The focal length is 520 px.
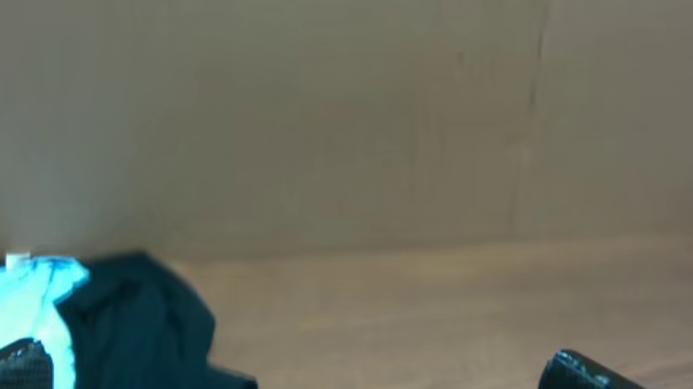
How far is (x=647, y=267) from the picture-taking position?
2.182ft

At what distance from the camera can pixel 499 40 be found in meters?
0.610

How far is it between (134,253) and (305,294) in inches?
8.71

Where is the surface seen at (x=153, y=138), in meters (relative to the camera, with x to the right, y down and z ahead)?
(-0.220, -0.063, 0.570)

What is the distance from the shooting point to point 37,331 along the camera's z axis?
0.458 m

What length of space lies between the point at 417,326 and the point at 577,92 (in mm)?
359

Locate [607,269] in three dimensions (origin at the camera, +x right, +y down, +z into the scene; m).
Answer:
(0.318, 0.091, 0.661)

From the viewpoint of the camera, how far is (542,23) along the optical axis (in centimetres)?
61.3

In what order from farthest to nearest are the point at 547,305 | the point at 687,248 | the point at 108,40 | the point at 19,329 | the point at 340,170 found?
the point at 687,248 → the point at 340,170 → the point at 547,305 → the point at 108,40 → the point at 19,329

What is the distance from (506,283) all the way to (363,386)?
24.9 centimetres

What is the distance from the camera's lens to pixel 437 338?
1.698 feet

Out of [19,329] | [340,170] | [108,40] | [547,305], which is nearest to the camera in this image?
[19,329]

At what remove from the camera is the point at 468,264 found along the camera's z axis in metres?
0.658

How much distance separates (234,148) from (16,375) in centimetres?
52.7

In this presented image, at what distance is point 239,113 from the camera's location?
1.899 ft

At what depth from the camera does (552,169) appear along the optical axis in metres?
0.699

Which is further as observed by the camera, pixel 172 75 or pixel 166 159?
pixel 166 159

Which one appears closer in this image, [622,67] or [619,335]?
[619,335]

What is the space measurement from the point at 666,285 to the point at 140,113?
2.080ft

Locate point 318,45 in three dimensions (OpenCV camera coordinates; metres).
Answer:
(-0.032, -0.164, 0.566)

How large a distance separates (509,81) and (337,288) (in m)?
0.320

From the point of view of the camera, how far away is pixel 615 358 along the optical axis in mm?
502

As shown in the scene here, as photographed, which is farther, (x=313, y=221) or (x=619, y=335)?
(x=313, y=221)
